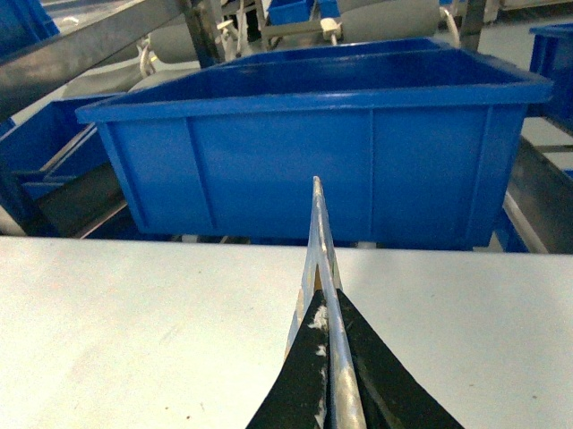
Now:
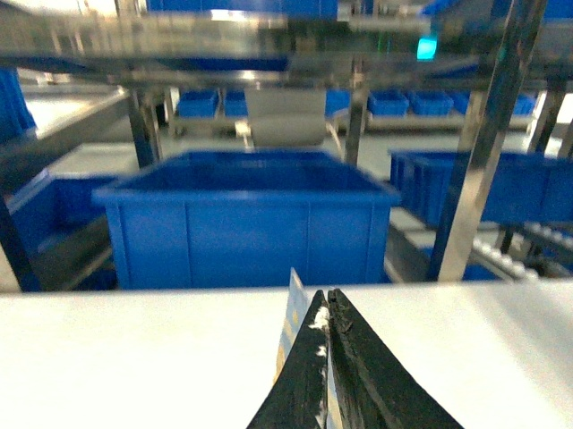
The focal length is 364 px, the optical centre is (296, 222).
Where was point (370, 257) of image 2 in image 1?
[478, 194]
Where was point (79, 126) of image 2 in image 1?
[107, 27]
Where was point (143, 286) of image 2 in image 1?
[161, 226]
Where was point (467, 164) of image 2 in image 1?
out of view
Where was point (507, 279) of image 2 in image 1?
out of view
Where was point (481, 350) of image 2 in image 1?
out of view
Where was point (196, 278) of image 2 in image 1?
[220, 218]
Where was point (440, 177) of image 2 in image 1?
out of view
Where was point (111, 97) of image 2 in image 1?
out of view
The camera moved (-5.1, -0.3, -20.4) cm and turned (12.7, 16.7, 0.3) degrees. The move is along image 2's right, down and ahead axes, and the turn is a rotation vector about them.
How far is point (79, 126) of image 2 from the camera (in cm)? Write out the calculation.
Same point in image 1: (107, 27)
Lens distortion: small
Without the rotation = (107, 27) rotated by (-12.7, -16.7, -0.3) degrees = (-28, 93)
Parallax in x = -28 - 79 = -107 px
Pixels from centre = -28 - 296 = -324 px
Depth = (focal length * move right - pixels from centre * move ahead) / parallax = (364 * (-5.1) - (-324) * (-20.4)) / (-107) = (-1856.4 - 6609.6) / (-107) = -8466 / (-107) = 79.1 cm
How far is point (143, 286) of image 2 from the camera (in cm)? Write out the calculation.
Same point in image 1: (161, 226)
Lens distortion: small
Without the rotation = (161, 226) rotated by (-12.7, -16.7, -0.3) degrees = (14, 318)
Parallax in x = 14 - 143 = -129 px
Pixels from centre = 14 - 296 = -282 px
Depth = (focal length * move right - pixels from centre * move ahead) / parallax = (364 * (-5.1) - (-282) * (-20.4)) / (-129) = (-1856.4 - 5752.8) / (-129) = -7609.2 / (-129) = 59.0 cm
